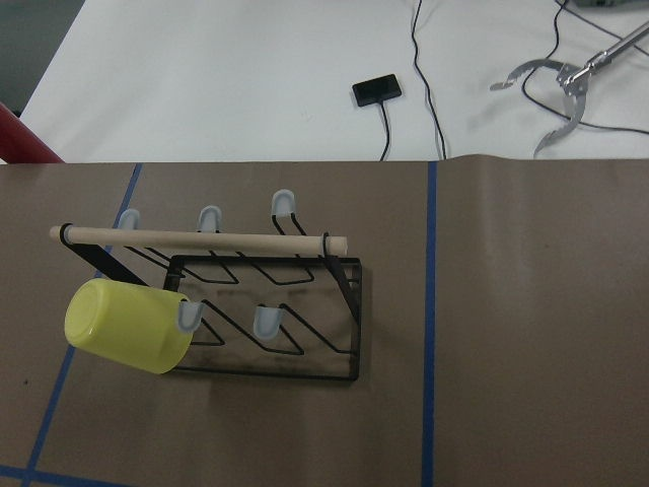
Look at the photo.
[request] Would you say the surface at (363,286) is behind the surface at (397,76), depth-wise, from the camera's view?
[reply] no
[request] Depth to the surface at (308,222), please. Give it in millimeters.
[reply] It's 564 millimetres away.
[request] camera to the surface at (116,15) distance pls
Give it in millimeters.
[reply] About 1028 millimetres.
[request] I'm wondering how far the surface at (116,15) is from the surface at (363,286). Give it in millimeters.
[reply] Close to 902 millimetres.
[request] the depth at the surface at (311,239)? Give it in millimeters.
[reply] Looks like 344 millimetres.
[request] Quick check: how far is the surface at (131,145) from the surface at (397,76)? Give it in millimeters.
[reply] ~476 millimetres
